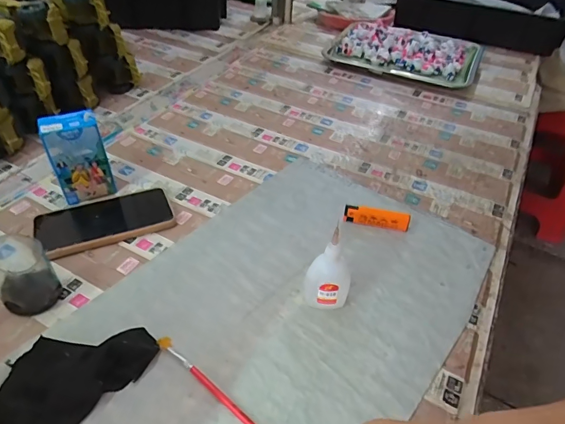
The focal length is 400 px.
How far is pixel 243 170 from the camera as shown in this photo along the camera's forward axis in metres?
0.596

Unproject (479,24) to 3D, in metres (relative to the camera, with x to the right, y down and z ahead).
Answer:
(0.481, -0.455, 1.008)

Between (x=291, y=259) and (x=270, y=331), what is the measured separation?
99 millimetres

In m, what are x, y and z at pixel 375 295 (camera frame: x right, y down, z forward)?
(0.099, 0.088, 0.429)

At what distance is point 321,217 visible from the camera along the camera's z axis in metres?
0.523

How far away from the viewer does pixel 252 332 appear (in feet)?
1.288

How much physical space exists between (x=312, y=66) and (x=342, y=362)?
25.59 inches

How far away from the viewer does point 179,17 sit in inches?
37.29

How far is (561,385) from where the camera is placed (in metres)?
1.159

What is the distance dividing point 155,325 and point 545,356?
4.033ft

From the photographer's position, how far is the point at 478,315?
42.1 centimetres

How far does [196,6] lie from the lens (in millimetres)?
931

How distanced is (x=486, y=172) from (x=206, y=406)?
0.500 meters

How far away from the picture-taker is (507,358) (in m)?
1.160

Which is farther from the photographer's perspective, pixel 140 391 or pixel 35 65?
pixel 35 65

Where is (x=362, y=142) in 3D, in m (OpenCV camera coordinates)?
(0.129, -0.111, 0.658)

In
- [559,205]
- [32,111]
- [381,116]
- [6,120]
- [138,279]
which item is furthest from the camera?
[559,205]

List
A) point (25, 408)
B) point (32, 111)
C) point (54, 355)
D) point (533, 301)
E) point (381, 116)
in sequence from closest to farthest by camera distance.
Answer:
point (25, 408) → point (54, 355) → point (32, 111) → point (381, 116) → point (533, 301)

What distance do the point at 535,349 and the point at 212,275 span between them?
1152 mm

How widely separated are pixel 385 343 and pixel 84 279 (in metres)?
0.323

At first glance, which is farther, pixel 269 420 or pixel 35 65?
pixel 35 65

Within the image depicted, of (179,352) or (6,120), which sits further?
(6,120)

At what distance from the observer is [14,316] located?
0.396 m
